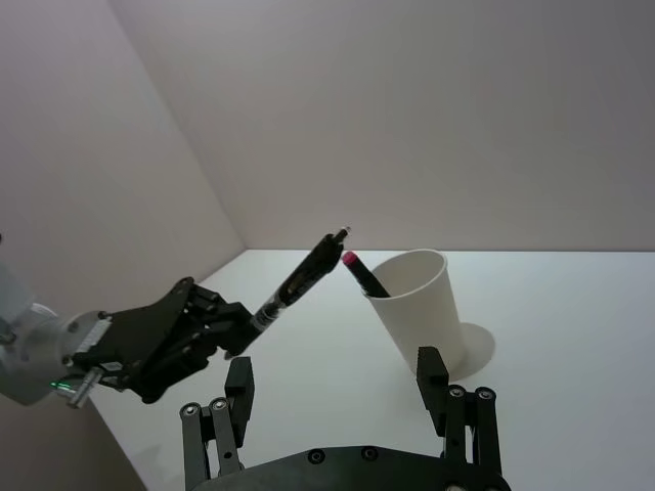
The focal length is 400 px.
### Depth-wise, which is further back, the surface at (278, 439) or the surface at (520, 413)?
The surface at (278, 439)

### Depth-wise, which is further back, the surface at (146, 205) or the surface at (544, 120)?
The surface at (146, 205)

### Depth-wise, which is further back, the surface at (141, 303) or the surface at (386, 138)?
The surface at (141, 303)

### Camera distance of the surface at (277, 466)?
~102 mm

### If I drew a straight line from the surface at (277, 466) to the surface at (141, 303), how long would it be?
~933 mm

